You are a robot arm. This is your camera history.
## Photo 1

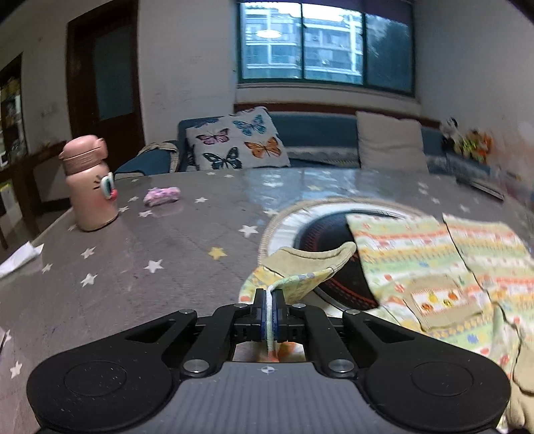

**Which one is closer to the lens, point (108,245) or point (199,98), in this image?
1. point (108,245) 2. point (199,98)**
1

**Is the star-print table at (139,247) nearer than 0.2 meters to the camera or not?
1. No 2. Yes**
1

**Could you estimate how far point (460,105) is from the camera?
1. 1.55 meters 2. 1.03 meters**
1

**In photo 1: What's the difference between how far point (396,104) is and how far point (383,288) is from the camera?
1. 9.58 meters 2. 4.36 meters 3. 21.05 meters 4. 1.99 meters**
4

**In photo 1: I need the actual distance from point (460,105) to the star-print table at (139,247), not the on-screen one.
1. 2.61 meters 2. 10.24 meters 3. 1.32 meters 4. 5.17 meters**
1

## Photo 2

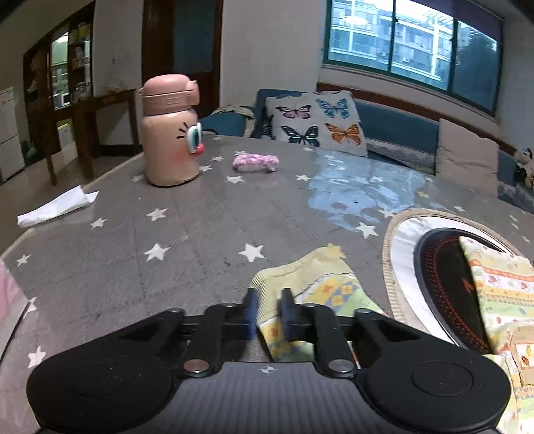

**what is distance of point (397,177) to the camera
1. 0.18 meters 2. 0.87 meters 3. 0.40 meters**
3

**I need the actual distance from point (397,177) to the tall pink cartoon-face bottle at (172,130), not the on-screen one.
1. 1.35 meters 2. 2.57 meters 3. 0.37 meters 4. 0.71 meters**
3

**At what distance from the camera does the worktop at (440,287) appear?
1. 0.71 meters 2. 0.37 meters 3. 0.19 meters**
3

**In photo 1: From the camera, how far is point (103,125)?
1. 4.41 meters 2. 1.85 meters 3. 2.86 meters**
2

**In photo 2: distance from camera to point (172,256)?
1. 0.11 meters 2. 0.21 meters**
2

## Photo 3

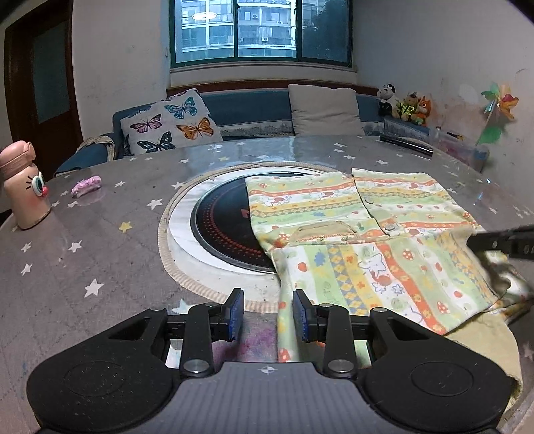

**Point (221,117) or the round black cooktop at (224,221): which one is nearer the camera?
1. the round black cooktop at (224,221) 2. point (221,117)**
1

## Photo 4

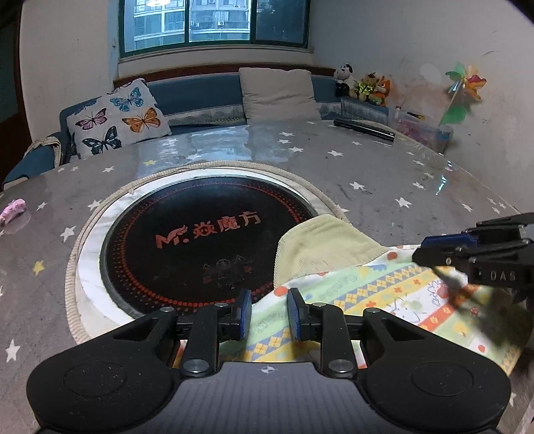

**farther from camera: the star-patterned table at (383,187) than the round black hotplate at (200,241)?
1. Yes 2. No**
1

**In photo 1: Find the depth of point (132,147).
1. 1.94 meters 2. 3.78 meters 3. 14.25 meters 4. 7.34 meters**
1

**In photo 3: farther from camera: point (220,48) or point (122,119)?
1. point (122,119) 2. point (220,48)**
2

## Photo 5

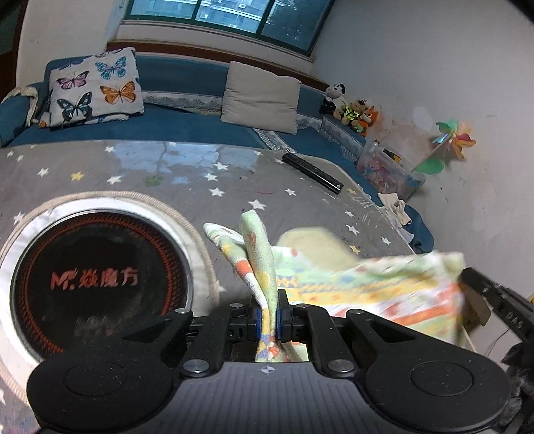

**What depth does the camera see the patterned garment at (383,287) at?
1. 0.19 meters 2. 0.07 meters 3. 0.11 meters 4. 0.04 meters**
1

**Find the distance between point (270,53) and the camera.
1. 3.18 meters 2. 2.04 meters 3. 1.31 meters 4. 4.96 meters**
2

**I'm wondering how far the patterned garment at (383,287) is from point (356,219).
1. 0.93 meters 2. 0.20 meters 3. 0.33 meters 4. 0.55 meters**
3

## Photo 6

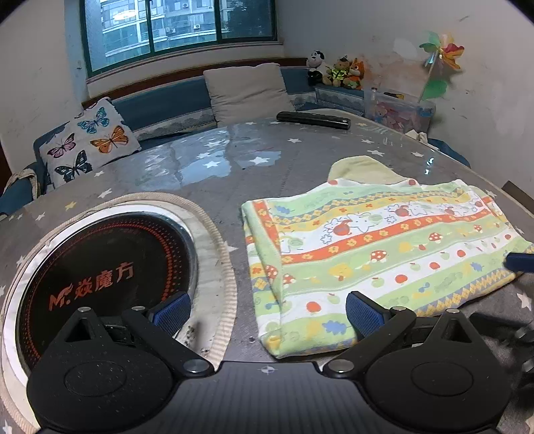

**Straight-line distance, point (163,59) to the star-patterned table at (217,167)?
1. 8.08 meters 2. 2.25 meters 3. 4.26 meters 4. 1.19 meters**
2

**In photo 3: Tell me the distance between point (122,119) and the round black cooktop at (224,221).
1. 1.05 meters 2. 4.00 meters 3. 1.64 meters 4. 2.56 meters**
3

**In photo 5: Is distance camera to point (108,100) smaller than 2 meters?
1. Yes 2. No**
1

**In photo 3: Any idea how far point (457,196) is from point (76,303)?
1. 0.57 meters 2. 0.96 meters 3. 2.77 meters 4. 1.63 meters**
1

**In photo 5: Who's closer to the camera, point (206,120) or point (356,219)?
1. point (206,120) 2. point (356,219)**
2

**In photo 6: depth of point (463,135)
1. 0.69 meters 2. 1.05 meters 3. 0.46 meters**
2

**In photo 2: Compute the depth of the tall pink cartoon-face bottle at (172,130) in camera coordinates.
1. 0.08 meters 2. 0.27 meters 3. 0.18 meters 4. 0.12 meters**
2

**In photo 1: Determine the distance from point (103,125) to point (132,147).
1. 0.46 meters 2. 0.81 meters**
1

